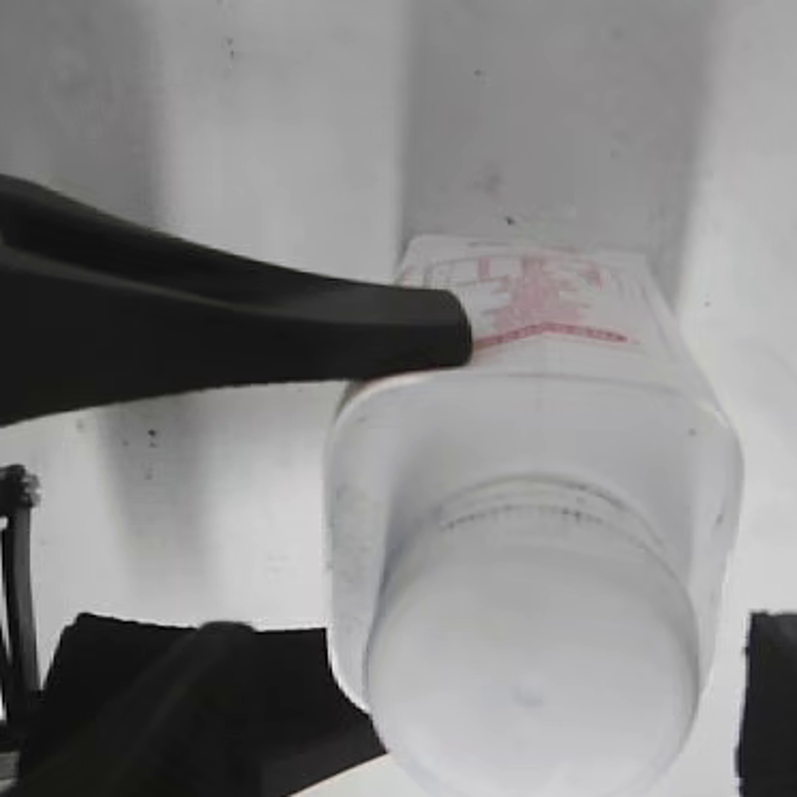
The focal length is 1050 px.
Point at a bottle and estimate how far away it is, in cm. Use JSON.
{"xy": [534, 502], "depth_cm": 12.3}
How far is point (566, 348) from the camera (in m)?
0.146
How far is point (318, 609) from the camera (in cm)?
25.4
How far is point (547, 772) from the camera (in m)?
0.122
